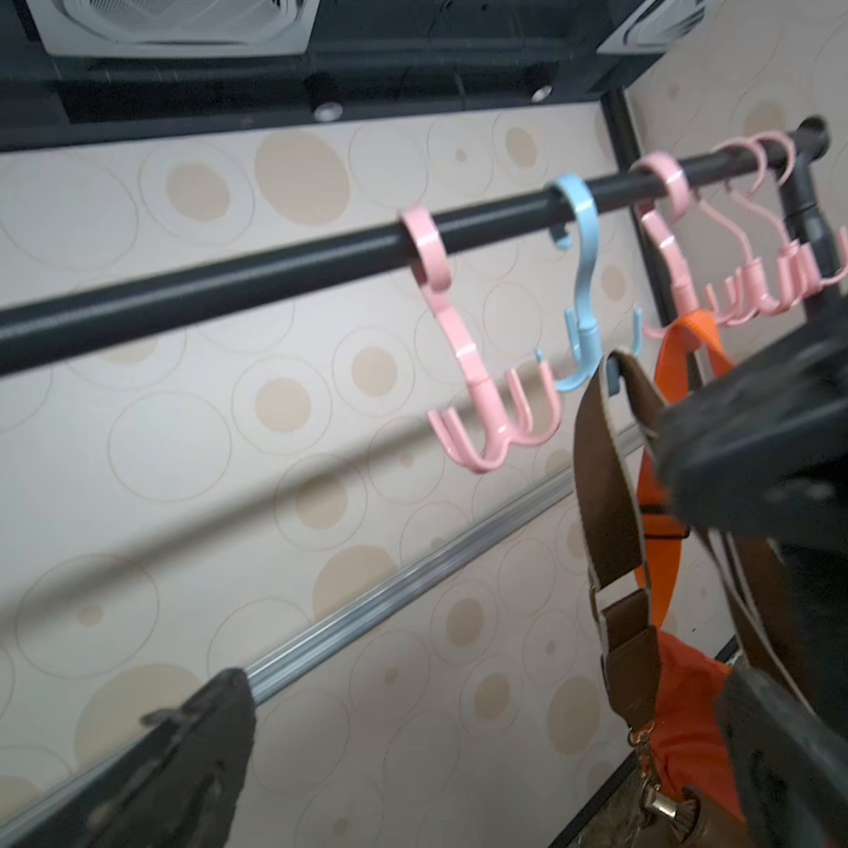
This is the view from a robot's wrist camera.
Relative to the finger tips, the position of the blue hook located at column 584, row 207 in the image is higher.
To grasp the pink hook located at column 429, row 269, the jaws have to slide left.
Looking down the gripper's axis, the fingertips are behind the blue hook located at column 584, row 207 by 8 in.
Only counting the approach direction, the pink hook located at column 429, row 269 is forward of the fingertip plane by 6 in.
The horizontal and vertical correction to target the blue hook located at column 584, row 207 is 2 in right and 3 in up.
